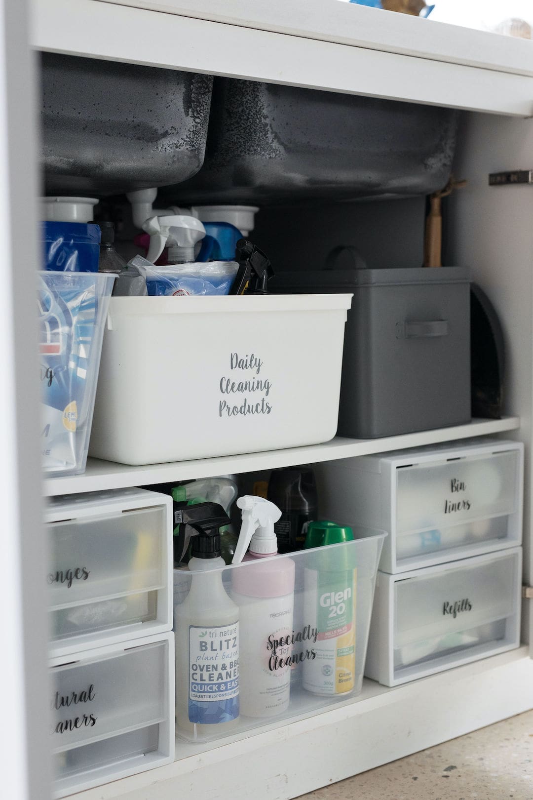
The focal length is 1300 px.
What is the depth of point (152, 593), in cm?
152.1
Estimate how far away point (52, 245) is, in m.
1.50
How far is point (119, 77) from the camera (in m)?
1.48
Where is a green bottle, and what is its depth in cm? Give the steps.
Position in the image: (331, 608)
Endpoints: (327, 520), (331, 693)
Size in pixels = √((331 - 327)² + (693 - 520)²) = 173 px
Actual size ≈ 22.3 cm
Depth = focal length · actual size / size in pixels = 1300 · 22.3 / 173 = 167.6 cm
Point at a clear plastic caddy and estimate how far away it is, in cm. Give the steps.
Position in the image: (273, 638)
Endpoints: (176, 710), (384, 538)
Size in pixels = √((384 - 176)² + (710 - 538)²) = 270 px
Actual size ≈ 33.8 cm
Depth = focal length · actual size / size in pixels = 1300 · 33.8 / 270 = 162.7 cm
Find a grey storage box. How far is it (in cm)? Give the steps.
Position in the image: (399, 346)
Endpoints: (370, 269), (431, 428)
Size in pixels = √((431 - 370)² + (428 - 269)²) = 170 px
Actual size ≈ 23.1 cm
Depth = focal length · actual size / size in pixels = 1300 · 23.1 / 170 = 176.6 cm
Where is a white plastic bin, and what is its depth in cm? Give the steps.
Position in the image: (217, 376)
Endpoints: (97, 397), (339, 354)
Size in pixels = √((339 - 97)² + (397 - 354)²) = 246 px
Actual size ≈ 29.6 cm
Depth = focal length · actual size / size in pixels = 1300 · 29.6 / 246 = 156.4 cm
